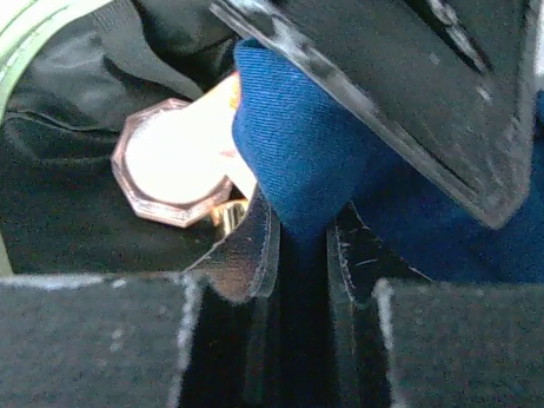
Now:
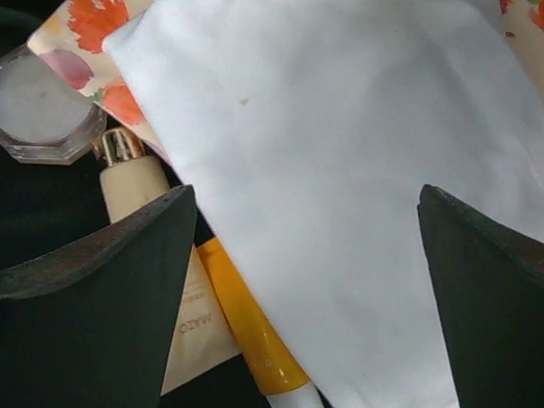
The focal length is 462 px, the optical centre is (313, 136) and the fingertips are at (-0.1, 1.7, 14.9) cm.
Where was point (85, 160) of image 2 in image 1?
[201, 226]
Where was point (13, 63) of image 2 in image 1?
[155, 117]
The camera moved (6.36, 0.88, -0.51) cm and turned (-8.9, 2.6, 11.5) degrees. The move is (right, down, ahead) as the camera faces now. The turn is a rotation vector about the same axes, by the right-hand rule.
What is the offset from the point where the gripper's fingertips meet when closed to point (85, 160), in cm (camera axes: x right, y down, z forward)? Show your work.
Same point in image 1: (201, 226)
Lens distortion: small
With the camera's turn undone = (201, 226) rotated by (8.9, -2.6, -11.5) degrees = (194, 176)
Shift in x = 194 − 85 = 109 px
Pixels from centre = 194 − 313 = -119 px
Depth = (focal length × move right − pixels from centre × move ahead) ÷ shift = (462 × 6.36 − (-119) × (-0.51)) ÷ 109 = (2938.32 − 60.69) ÷ 109 = 2877.63 ÷ 109 = 26.4 cm
Right of the camera ≈ -13.2 cm
Down from the camera ≈ 1.5 cm
Offset = (right, down, depth) − fingertips = (-13.2, 1.5, 26.4) − (-0.1, 1.7, 14.9) = (-13.1, -0.2, 11.5) cm
Between the fingers? no
